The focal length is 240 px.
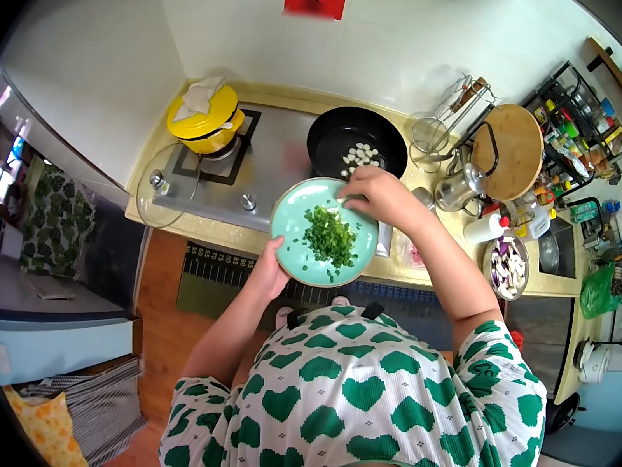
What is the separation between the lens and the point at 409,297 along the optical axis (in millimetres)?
1471

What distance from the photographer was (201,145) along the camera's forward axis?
0.61m

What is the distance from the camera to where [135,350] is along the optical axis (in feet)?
3.80

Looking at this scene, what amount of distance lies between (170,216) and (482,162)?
3.400ft

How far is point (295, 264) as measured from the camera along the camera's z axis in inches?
16.77

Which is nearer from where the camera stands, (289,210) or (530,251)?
(289,210)

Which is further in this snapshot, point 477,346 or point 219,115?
point 219,115

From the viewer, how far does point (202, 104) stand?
0.50m

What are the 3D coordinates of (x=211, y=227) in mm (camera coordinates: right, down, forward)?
(-291, -15, 661)

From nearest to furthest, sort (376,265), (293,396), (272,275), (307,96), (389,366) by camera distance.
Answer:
(293,396)
(389,366)
(272,275)
(376,265)
(307,96)

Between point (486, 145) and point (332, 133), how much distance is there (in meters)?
0.54

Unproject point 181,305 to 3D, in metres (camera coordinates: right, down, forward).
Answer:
(-0.812, 0.453, 1.297)

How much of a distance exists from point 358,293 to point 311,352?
1212 millimetres

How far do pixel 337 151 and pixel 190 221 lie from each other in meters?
0.49

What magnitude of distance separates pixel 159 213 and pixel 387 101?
37.27 inches

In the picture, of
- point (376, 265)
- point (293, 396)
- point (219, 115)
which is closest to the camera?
point (293, 396)

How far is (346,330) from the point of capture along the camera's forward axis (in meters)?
0.37

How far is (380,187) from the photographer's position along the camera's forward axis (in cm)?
35.8

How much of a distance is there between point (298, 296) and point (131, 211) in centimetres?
106.5

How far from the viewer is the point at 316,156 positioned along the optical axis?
662 millimetres

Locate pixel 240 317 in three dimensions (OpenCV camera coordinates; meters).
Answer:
(-0.123, 0.144, 0.387)

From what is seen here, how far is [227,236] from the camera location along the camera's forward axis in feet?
2.15
